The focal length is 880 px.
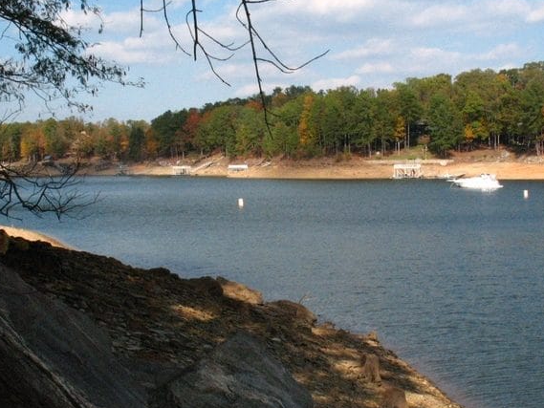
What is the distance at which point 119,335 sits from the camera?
8.40 metres

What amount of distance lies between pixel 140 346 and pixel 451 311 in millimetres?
14195

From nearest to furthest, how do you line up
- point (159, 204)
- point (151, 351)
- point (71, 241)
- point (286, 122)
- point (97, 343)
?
point (286, 122)
point (97, 343)
point (151, 351)
point (71, 241)
point (159, 204)

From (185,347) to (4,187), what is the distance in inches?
167

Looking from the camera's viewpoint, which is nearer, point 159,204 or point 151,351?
point 151,351

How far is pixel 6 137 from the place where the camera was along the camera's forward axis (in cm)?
657

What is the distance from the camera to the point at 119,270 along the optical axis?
11.9 m

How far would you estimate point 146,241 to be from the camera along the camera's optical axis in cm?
4140

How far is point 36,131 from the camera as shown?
1083cm

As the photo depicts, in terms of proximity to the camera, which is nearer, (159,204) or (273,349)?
(273,349)

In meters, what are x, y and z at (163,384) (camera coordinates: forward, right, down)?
(5.62, -0.69, 1.15)

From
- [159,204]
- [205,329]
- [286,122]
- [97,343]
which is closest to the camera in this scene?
[286,122]

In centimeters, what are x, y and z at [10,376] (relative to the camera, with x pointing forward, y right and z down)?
(443, -130, 87)

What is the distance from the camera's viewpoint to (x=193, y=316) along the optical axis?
1096cm

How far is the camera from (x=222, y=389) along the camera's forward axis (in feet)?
18.2

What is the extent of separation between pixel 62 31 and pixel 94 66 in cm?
55

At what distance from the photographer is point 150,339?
884 cm

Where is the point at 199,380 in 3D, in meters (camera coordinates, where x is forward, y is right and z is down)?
(5.56, -0.46, 1.12)

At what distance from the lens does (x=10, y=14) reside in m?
8.43

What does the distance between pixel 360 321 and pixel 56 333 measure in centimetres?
1543

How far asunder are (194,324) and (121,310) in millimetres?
1206

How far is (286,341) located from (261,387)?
23.0 feet
